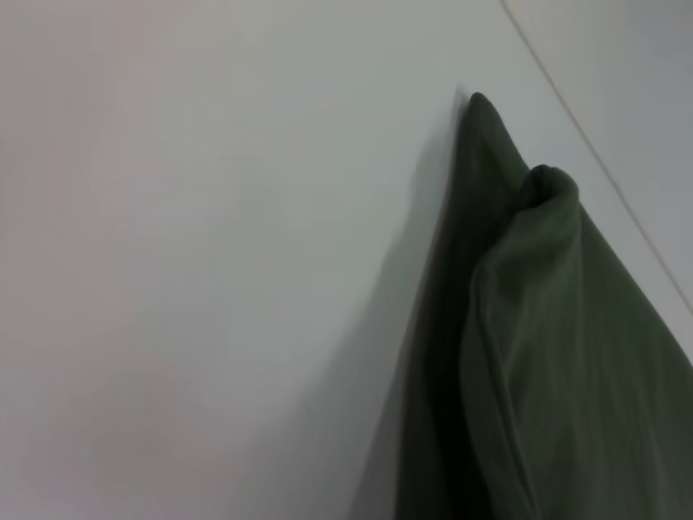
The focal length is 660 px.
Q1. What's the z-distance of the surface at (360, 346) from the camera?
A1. About 20.3 cm.

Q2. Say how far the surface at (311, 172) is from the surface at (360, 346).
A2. approx 5.6 cm

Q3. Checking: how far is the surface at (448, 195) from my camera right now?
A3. About 25.9 cm.

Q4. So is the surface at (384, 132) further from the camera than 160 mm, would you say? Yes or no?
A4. yes

